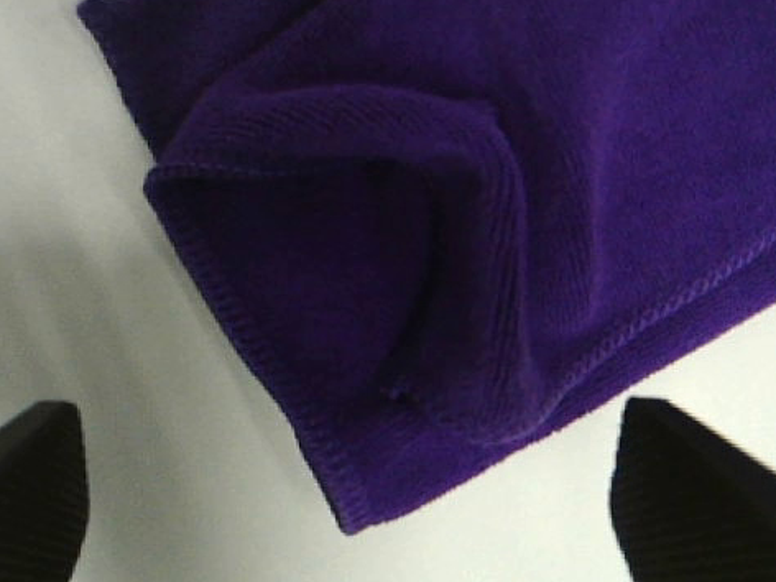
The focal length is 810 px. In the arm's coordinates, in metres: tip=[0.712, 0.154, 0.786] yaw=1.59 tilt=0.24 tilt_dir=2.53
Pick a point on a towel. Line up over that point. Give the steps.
Towel: at (494, 145)
Going straight down, the gripper lands at: (304, 339)
Error right in the image ~ 0.039 m
Error up in the image ~ 0.044 m
Image right, in the arm's axes = (cos(yaw), sin(yaw)) = (cos(1.59), sin(1.59)) = (-0.019, 1.000)
Image up, in the arm's axes = (-sin(yaw), cos(yaw)) = (-1.000, -0.019)
Move = error right * image right + error up * image up = 0.039 * (-0.019, 1.000) + 0.044 * (-1.000, -0.019) = (-0.045, 0.038) m
Target = tip + move = (0.712, 0.154) + (-0.045, 0.038) = (0.667, 0.192) m
Distance to move = sqrt((-0.045)**2 + 0.038**2) = 0.059 m
Already lined up (within 0.02 m)? 0.059 >= 0.02, so no
